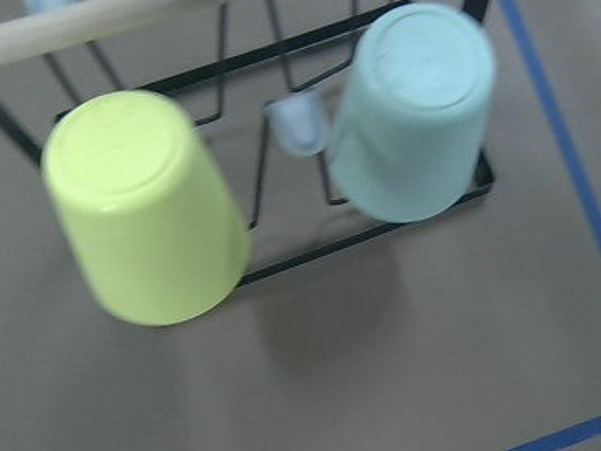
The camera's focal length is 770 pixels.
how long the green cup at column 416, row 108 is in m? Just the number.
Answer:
0.105
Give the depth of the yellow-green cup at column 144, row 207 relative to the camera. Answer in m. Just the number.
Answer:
0.294
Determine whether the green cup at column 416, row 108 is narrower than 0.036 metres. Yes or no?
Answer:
no
